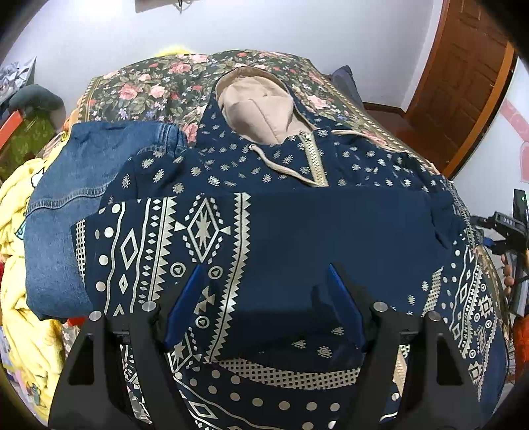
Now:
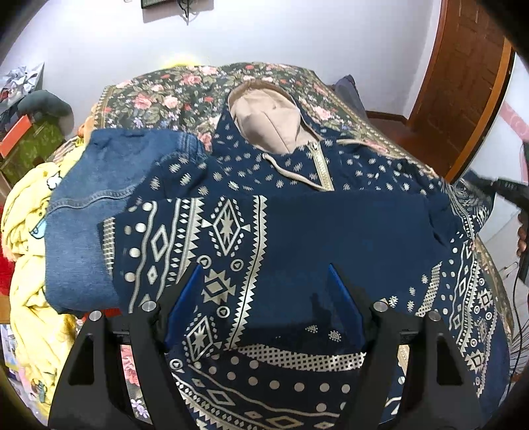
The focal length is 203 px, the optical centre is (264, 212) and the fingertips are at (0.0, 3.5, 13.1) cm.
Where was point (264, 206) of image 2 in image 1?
[248, 205]
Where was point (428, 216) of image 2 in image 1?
[430, 214]
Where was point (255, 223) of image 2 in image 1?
[236, 225]
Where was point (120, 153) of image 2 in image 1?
[99, 148]
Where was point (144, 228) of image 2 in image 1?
[112, 232]
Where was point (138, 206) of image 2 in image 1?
[107, 208]
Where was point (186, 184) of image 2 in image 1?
[158, 181]
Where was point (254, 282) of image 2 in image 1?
[235, 290]
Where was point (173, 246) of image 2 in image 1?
[143, 253]
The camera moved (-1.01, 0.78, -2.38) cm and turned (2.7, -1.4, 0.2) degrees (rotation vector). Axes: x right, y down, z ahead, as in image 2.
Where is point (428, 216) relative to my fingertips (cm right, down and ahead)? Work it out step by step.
In image 1: (430, 214)
Lens distortion: too large to triangulate
Depth ≈ 22.8 cm
Right of the camera ≈ 24.1 cm
Down from the camera ≈ 0.5 cm
From the fingertips = (right, down, depth) − fingertips = (24.1, 0.5, 22.8) − (0.0, 3.5, 13.1) = (24.1, -3.0, 9.7) cm
Would closing now pinch that exact spot? no
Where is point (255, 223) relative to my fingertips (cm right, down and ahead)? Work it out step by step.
In image 1: (236, 225)
Lens distortion: small
Corrected for the turn = (236, 225) rotated by (-2.7, 1.4, -0.2) degrees = (241, 235)
Parallax in x = 241 − 255 = -14 px
Pixels from centre = 241 − 264 = -23 px
Depth = (focal length × move right − pixels from centre × move ahead) / parallax = (203 × (-1.01) − (-23) × (-2.38)) / (-14) = (-205.03 − 54.74) / (-14) = -259.77 / (-14) = 18.6 cm
Right of the camera = (x − centre x) × depth / focal length = (255 − 264) × 18.6 / 203 = -0.8 cm
Down from the camera = (y − centre y) × depth / focal length = (223 − 212) × 18.6 / 203 = 1.0 cm
From the fingertips = (right, down, depth) − fingertips = (-0.8, 1.0, 18.6) − (0.0, 3.5, 13.1) = (-0.8, -2.5, 5.5) cm
Would closing now pinch that exact spot? no
